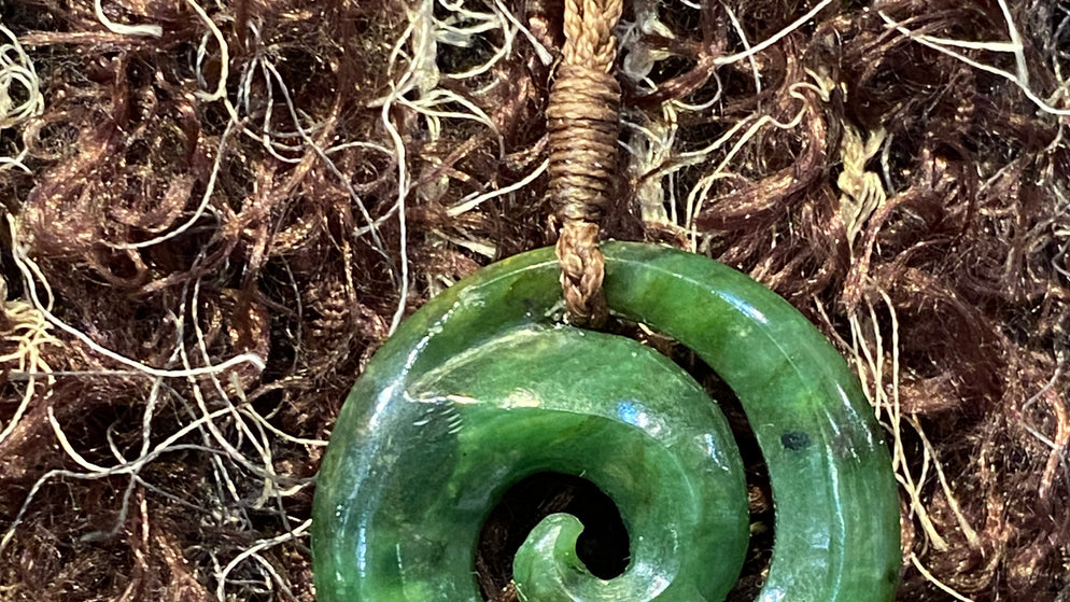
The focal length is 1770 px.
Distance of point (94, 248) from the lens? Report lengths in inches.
5.2
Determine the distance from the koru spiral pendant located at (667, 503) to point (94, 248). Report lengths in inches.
1.9
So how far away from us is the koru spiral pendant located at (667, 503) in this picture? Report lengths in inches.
4.9
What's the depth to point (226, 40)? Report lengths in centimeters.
13.3
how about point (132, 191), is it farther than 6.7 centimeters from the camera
yes
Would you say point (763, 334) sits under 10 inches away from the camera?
yes
